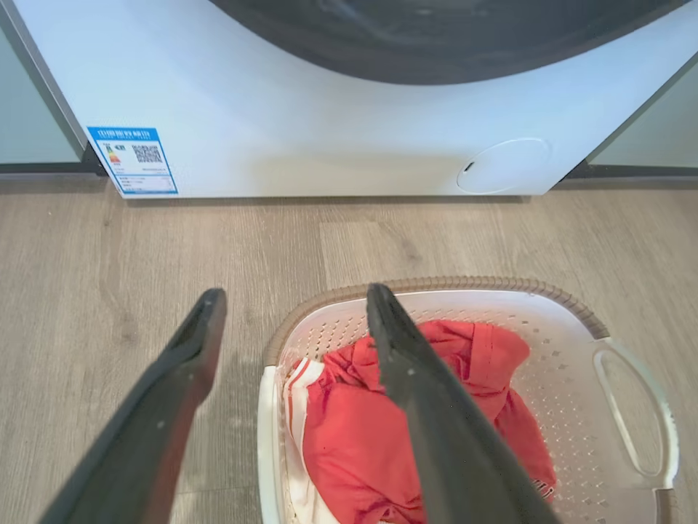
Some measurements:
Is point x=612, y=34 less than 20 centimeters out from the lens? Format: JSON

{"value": false}

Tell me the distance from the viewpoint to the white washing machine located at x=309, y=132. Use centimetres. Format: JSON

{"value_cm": 36.5}

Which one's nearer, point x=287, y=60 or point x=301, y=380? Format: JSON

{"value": "point x=287, y=60"}

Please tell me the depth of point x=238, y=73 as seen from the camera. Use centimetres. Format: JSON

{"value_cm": 28.8}

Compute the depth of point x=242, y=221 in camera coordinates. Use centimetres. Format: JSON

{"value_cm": 47.1}

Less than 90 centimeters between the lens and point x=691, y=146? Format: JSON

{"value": true}

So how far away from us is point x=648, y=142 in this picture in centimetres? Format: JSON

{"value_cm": 50.3}

